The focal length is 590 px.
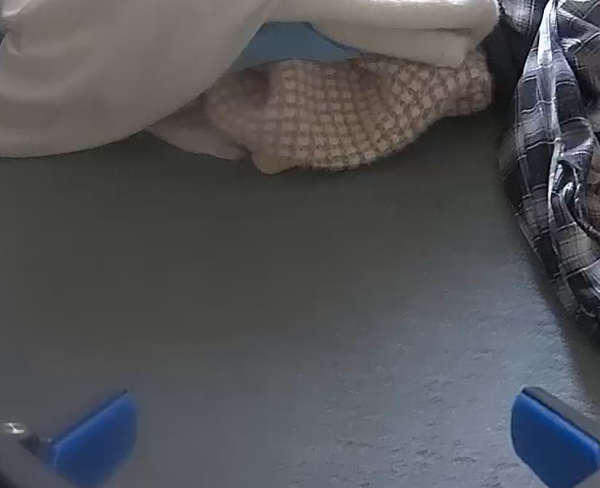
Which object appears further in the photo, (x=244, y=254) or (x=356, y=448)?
(x=244, y=254)

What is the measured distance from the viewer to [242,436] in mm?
365

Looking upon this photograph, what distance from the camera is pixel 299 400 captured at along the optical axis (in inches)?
14.82

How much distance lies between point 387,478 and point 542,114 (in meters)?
0.300

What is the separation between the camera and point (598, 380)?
0.360 meters

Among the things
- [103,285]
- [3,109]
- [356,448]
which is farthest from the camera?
[3,109]

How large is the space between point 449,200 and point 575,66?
6.11 inches

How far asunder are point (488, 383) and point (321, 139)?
23.4 cm

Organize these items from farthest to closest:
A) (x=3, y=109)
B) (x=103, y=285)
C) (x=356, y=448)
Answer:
(x=3, y=109), (x=103, y=285), (x=356, y=448)

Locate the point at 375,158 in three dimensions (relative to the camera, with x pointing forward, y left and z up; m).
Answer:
(0.497, -0.064, 0.072)

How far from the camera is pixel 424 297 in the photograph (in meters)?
0.415

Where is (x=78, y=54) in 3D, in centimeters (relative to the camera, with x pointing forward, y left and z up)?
(51.6, 21.1, 18.0)

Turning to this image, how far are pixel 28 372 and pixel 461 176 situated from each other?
1.250ft

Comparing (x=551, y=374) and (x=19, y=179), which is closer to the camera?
(x=551, y=374)

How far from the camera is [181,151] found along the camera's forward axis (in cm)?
53.9

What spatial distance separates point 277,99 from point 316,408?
250 millimetres

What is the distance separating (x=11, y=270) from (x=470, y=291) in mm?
379

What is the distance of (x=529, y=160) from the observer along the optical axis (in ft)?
1.451

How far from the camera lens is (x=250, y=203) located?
0.488 metres

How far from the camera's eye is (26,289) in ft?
1.503

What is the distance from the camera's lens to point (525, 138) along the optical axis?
449 millimetres

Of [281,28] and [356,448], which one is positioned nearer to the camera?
[356,448]

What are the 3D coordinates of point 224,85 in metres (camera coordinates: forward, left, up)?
(0.502, 0.066, 0.138)
